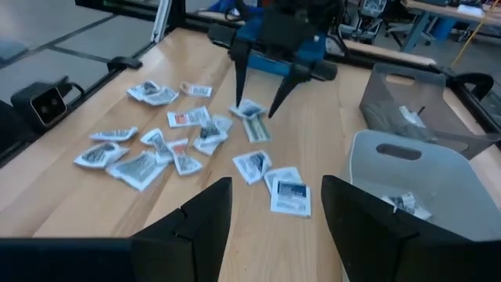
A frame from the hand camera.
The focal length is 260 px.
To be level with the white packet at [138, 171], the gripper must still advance 18.3 centimeters.
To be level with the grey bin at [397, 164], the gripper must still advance 20.3 centimeters.
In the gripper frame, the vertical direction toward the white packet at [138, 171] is down.
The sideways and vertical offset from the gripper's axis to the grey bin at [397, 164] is 17.7 centimeters to the right and 9.0 centimeters down.
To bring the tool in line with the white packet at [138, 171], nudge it left.
